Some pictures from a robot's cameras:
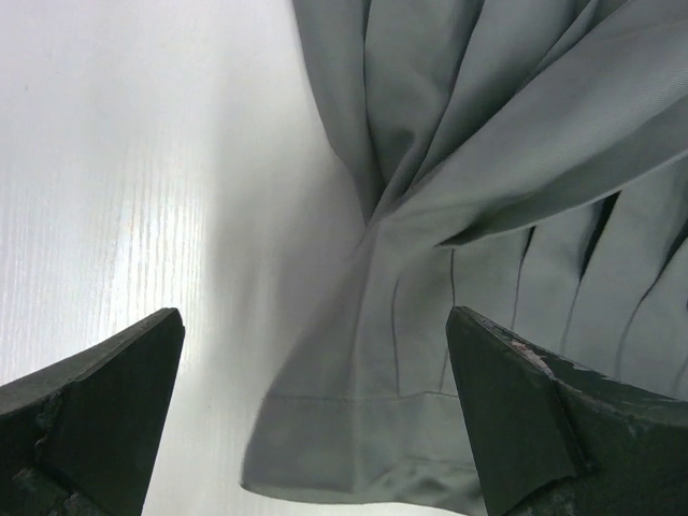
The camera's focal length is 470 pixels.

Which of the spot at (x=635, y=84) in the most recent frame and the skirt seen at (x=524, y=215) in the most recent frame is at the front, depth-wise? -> the spot at (x=635, y=84) in the most recent frame
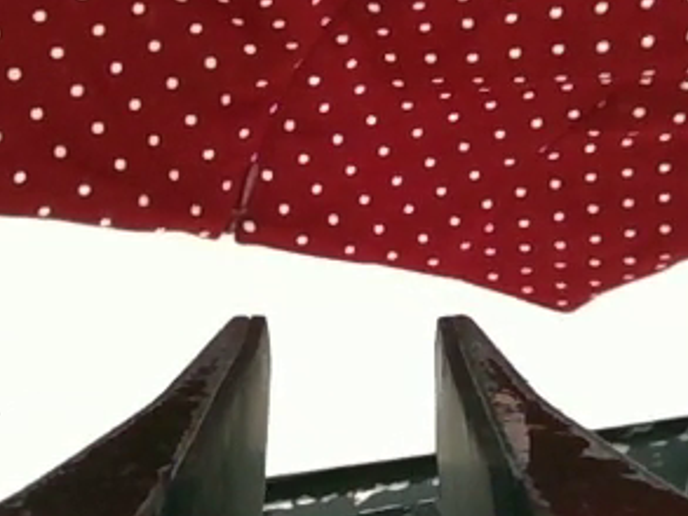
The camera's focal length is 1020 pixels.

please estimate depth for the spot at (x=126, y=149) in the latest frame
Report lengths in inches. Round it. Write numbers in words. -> eleven inches
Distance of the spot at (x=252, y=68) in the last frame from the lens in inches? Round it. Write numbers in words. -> twelve inches
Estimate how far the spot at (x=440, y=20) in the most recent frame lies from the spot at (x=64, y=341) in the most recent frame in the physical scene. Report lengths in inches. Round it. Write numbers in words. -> six inches
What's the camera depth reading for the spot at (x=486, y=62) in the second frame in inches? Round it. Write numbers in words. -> twelve inches
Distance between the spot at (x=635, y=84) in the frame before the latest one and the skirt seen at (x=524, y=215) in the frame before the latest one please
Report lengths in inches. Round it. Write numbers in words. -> three inches
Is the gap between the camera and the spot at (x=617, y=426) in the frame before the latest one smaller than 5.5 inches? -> yes
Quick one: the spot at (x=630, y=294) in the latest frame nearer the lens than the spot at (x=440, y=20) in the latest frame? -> no
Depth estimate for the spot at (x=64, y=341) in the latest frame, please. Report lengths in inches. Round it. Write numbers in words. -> twelve inches
